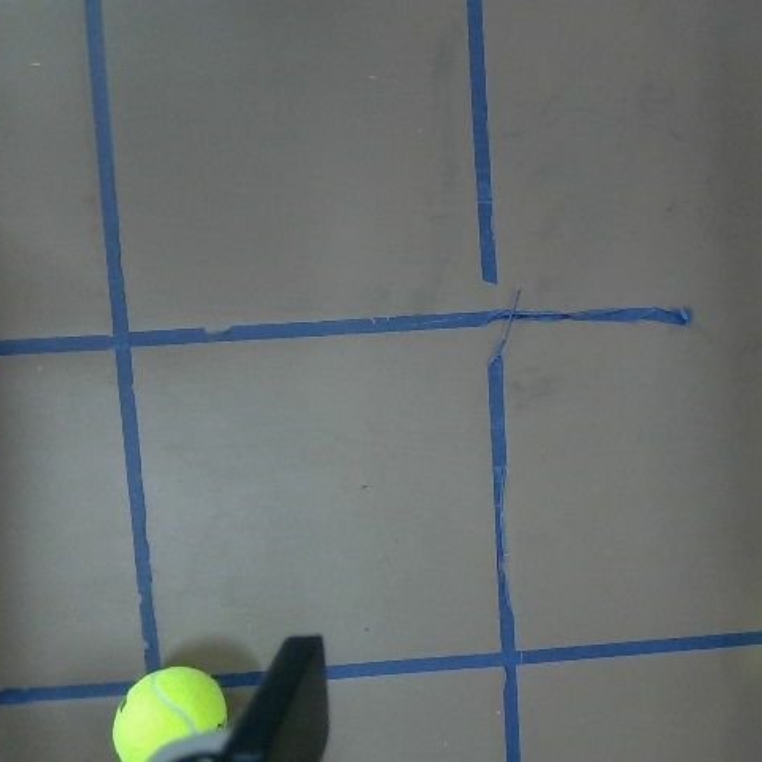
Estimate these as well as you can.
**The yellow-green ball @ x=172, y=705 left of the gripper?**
yes

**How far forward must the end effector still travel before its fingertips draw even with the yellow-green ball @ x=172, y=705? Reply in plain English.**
Only counting the approach direction, the yellow-green ball @ x=172, y=705 is forward of the fingertip plane by 275 millimetres.

